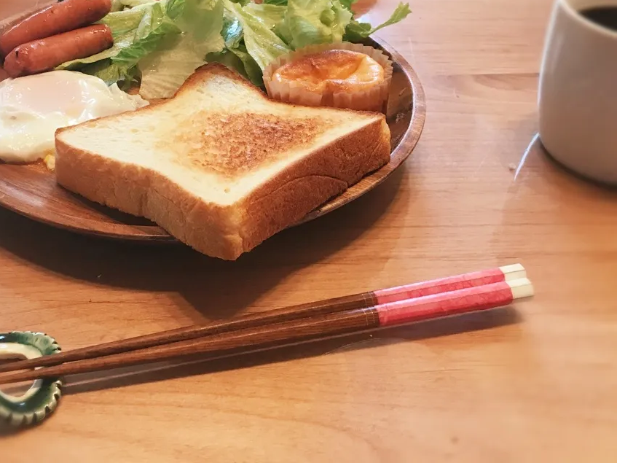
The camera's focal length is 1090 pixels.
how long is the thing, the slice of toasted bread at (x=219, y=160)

about 0.161 metres

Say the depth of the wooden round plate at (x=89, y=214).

about 0.526 metres

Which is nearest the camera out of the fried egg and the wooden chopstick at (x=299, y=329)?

the wooden chopstick

